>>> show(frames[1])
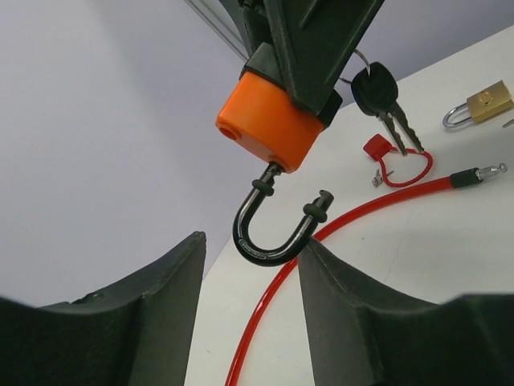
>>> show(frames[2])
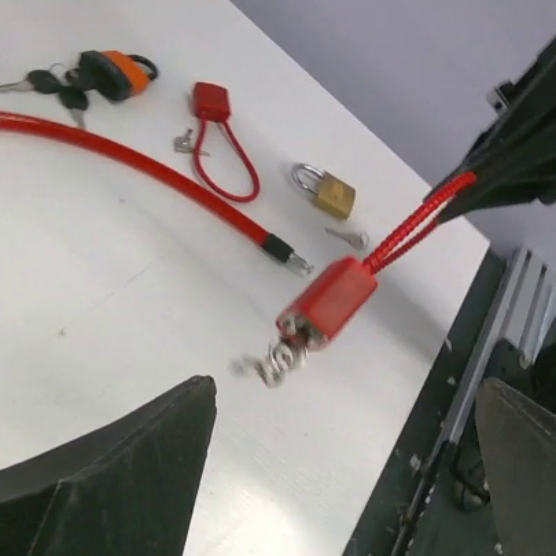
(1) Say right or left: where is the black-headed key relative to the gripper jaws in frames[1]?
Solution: Right.
